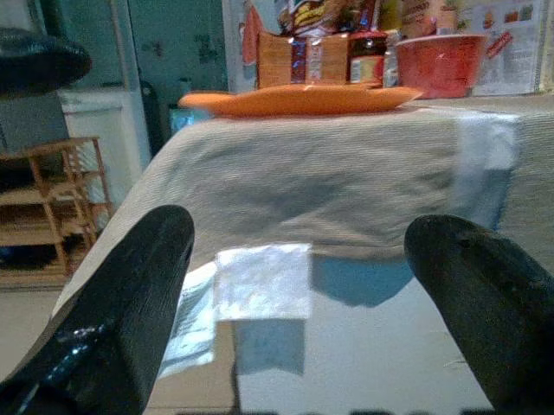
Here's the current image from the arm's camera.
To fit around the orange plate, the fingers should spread 20 mm.
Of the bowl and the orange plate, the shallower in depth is the orange plate.
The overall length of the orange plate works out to 190 mm.
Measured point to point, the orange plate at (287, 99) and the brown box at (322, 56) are 422 mm apart.
